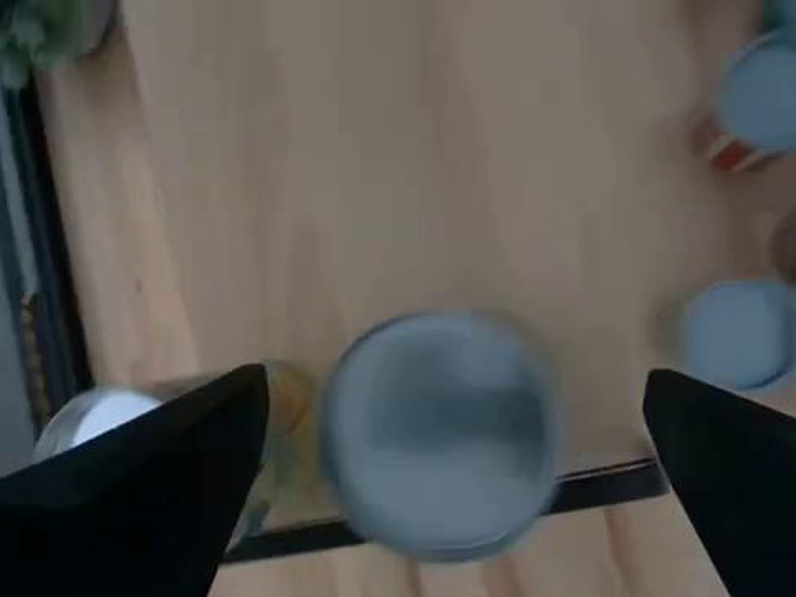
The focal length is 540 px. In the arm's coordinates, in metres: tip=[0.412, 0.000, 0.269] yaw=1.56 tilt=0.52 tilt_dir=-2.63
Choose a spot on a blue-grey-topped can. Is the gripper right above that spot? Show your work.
Blue-grey-topped can: at (441, 433)
Spot straight below the gripper: (495, 388)
Gap right in the picture ~ -0.014 m
Gap up in the picture ~ -0.012 m
Picture right, in the arm's axes = (cos(yaw), sin(yaw)) = (cos(1.56), sin(1.56)) = (0.011, 1.000)
Picture up, in the arm's axes = (-sin(yaw), cos(yaw)) = (-1.000, 0.011)
Move = gap right * picture right + gap up * picture up = -0.014 * (0.011, 1.000) + (-0.012) * (-1.000, 0.011) = (0.012, -0.014) m
New position = tip + move = (0.412, 0.000) + (0.012, -0.014) = (0.424, -0.014) m
Length of the move = sqrt(0.012**2 + (-0.014)**2) = 0.018 m
Lined up (within 0.02 m)? 0.018 < 0.02, so yes
